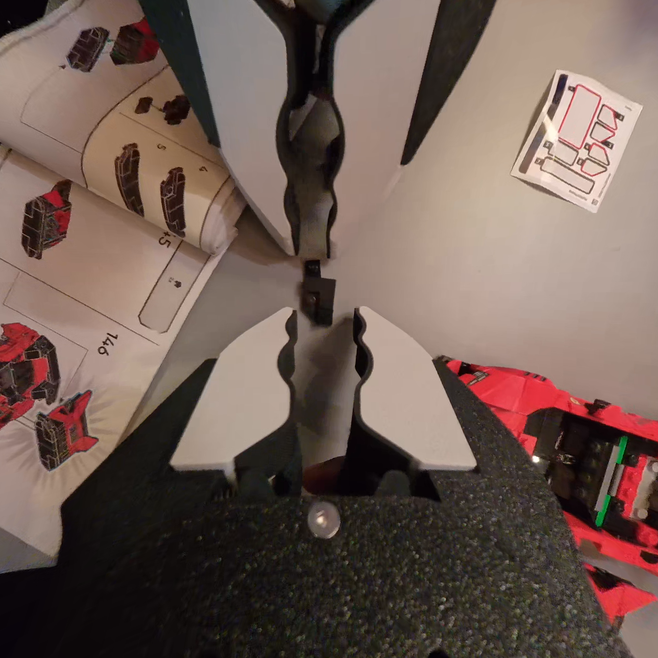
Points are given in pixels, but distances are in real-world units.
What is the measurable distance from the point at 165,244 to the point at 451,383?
0.15 meters

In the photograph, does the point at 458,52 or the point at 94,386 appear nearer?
the point at 458,52

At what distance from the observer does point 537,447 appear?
12.8 cm

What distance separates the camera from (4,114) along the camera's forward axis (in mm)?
124

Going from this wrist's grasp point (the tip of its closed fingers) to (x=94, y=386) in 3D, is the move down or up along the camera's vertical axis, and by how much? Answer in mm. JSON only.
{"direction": "down", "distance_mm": 39}

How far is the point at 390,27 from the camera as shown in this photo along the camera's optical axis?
2.89 inches

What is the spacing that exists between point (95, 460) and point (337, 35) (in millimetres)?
207

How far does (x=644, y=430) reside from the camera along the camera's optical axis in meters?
0.12

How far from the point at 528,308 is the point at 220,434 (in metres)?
0.17

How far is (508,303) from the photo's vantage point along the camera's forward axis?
6.01 inches

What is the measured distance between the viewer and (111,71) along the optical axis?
0.434 ft

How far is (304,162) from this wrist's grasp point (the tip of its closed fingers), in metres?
0.08

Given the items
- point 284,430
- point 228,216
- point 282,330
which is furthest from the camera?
point 228,216

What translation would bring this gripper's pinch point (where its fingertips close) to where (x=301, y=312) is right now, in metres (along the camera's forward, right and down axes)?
(0.006, -0.013, 0.000)

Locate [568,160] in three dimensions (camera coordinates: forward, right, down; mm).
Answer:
(152, 132, -93)

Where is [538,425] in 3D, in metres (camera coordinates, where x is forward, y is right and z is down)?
(0.129, 0.098, 0.045)

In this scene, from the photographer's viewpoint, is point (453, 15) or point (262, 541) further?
point (453, 15)

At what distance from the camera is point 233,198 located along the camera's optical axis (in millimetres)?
129

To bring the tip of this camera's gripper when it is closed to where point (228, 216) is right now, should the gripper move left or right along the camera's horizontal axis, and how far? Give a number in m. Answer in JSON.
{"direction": "left", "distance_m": 0.047}

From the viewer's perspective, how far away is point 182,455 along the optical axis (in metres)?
0.06

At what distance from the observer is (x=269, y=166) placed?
10.3 centimetres

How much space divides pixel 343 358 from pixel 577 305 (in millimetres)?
134

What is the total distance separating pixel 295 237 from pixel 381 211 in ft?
0.18

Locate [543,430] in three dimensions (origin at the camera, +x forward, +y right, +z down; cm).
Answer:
(12.8, 10.0, 4.7)

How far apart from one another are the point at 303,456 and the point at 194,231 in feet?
0.41

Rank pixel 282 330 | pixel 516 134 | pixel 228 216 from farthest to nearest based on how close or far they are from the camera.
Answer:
1. pixel 516 134
2. pixel 228 216
3. pixel 282 330

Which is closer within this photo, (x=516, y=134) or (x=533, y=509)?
(x=533, y=509)
